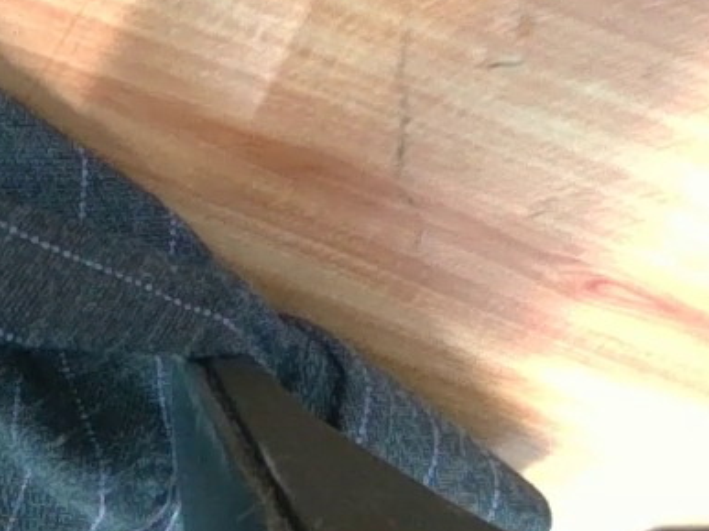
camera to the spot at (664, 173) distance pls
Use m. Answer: 0.130
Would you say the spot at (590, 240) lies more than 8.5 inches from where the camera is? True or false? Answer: False
